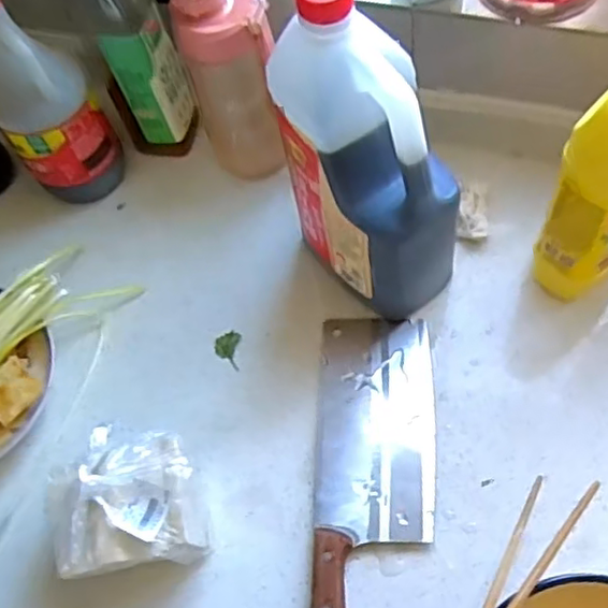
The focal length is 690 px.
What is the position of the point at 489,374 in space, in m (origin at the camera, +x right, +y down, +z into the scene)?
(0.155, 0.059, 0.563)

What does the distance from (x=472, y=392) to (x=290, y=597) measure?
0.21 m

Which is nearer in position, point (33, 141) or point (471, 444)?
point (471, 444)

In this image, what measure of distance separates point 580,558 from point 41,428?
43.7 cm

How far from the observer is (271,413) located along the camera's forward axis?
571 millimetres

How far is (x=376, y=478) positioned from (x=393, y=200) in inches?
8.39

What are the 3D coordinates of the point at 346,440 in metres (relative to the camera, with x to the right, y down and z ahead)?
(0.035, 0.111, 0.549)

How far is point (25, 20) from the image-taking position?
0.76m

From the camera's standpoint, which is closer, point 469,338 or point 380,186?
point 380,186

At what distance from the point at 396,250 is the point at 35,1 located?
496 millimetres

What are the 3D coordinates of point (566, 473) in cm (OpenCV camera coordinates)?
(20.4, 13.2, 51.5)

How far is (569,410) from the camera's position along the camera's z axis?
1.781ft

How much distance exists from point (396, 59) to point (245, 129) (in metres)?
0.19

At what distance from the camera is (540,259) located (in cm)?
56.5

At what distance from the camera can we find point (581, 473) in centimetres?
51.4

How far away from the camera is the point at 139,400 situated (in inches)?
22.90

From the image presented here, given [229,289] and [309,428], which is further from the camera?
[229,289]

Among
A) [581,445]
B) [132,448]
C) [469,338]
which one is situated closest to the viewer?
[132,448]

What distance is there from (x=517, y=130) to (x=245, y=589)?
47.6 centimetres

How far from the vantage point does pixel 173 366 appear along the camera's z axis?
23.47 inches

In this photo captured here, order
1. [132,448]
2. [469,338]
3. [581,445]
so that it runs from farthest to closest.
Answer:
[469,338]
[581,445]
[132,448]

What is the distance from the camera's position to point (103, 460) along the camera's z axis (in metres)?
0.47

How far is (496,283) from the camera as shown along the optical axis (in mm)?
610
